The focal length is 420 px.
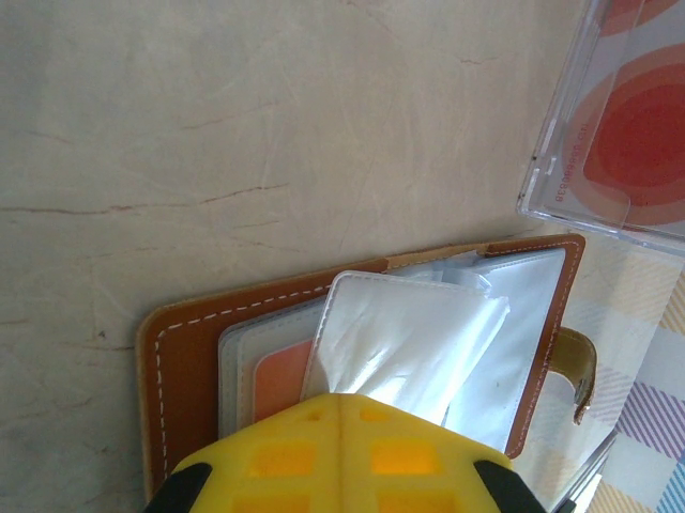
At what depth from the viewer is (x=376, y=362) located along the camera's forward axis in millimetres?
92

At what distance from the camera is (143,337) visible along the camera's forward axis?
2.55 inches

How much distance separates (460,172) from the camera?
11.5 centimetres

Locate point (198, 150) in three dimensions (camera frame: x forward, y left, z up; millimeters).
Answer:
(64, 21, 17)

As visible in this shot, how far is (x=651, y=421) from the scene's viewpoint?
613 millimetres

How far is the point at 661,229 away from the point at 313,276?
4.67 inches

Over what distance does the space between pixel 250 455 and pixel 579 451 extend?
1.616 ft

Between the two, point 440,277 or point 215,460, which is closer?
point 215,460

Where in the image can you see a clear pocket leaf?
(407,336)

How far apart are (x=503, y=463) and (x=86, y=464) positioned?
0.218 feet

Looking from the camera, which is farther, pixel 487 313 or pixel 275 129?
pixel 487 313

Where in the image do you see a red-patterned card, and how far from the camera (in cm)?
[643,118], 13.3 cm

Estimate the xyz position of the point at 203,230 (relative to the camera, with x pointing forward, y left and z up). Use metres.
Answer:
(0.069, 0.022, 0.005)

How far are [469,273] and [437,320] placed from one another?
0.020 m

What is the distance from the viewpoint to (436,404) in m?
0.111

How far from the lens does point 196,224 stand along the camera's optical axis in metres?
0.068

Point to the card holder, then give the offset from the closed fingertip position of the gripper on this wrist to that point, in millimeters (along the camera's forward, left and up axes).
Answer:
[183, 354], offset (-24, 26, 19)

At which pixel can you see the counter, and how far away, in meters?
[214,129], 0.065 meters

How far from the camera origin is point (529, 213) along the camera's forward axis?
0.498 feet

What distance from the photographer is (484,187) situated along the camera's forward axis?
12.6 cm
